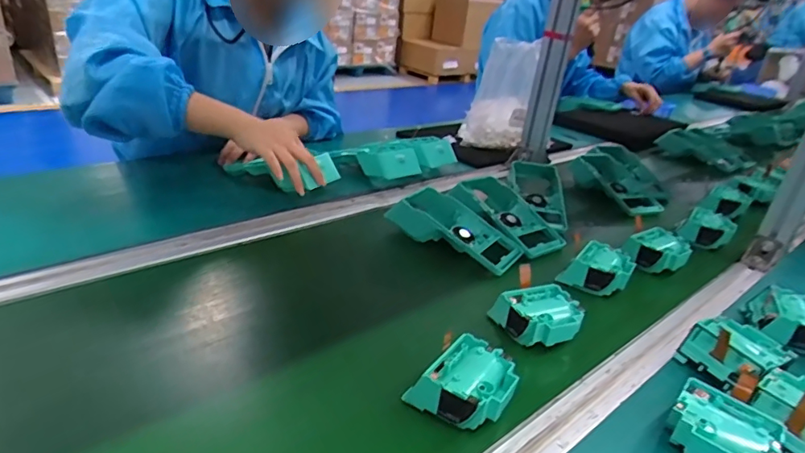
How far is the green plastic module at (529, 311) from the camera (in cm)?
54.6
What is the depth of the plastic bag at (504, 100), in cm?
109.4
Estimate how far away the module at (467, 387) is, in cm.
44.3
